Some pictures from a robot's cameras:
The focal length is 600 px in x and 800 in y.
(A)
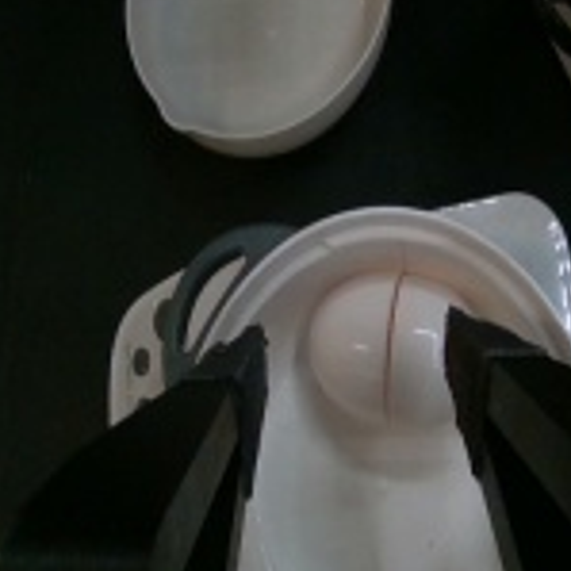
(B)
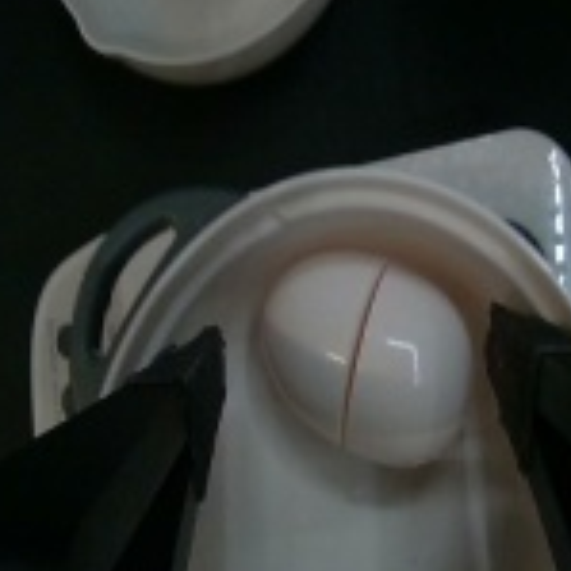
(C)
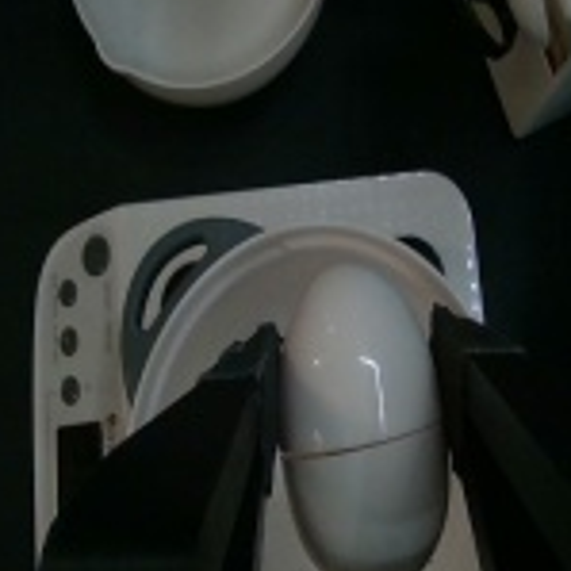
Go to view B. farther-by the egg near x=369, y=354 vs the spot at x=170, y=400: 2.8 centimetres
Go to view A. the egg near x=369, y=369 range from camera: 18.3 centimetres
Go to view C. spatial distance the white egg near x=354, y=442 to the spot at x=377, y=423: 0.5 centimetres
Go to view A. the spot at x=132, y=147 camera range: 27.5 centimetres
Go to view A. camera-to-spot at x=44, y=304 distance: 26.3 centimetres
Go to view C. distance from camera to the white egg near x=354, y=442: 11.7 centimetres
